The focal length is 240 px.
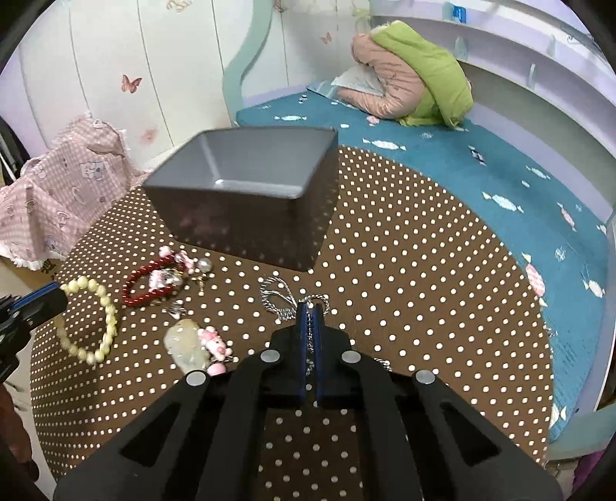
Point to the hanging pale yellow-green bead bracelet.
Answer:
[94,320]

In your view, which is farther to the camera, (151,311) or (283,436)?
(151,311)

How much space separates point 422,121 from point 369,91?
305 mm

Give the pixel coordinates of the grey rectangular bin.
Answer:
(246, 185)

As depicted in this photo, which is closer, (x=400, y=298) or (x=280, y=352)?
(x=280, y=352)

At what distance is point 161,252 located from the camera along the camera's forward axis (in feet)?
0.609

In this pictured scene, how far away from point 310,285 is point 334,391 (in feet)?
0.342

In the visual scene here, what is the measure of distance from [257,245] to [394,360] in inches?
4.66

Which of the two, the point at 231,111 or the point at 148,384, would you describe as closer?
the point at 148,384

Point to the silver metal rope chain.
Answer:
(287, 299)

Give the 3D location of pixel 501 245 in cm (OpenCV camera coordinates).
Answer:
(17.9, -0.5, 16.6)

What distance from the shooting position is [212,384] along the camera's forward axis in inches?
2.50

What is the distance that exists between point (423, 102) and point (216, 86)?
1.099m

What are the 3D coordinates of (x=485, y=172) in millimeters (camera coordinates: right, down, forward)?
(697, -307, 699)

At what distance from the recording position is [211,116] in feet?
3.828

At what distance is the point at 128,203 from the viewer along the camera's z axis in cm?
26.6

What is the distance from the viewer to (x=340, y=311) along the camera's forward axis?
0.496ft

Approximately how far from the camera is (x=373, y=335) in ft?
0.454

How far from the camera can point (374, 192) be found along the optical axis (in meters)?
0.224

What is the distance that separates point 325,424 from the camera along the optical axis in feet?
0.352
